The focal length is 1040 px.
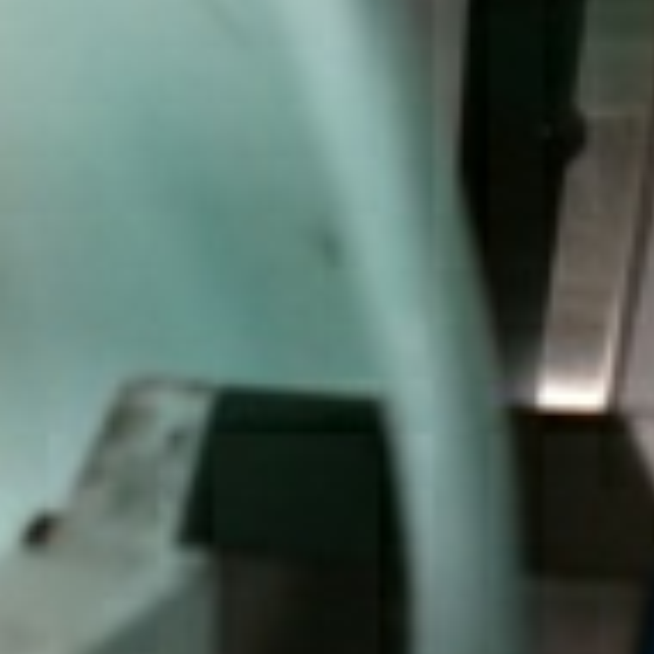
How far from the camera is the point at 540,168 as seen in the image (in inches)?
6.14

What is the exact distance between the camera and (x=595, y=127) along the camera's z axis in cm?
14.9

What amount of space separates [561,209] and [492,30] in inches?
1.13

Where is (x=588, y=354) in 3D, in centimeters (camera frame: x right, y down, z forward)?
(4.3, 0.5, 16.8)

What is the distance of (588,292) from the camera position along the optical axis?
163 millimetres

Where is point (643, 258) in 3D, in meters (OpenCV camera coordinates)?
(0.064, -0.014, 0.209)

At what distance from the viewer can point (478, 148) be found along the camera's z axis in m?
0.16

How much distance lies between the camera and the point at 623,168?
0.495 feet

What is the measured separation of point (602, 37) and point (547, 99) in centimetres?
1.2

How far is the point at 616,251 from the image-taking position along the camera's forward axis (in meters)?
0.16

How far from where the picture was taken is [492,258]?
0.548ft

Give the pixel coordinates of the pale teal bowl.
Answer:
(161, 141)

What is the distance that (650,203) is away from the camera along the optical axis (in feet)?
0.67
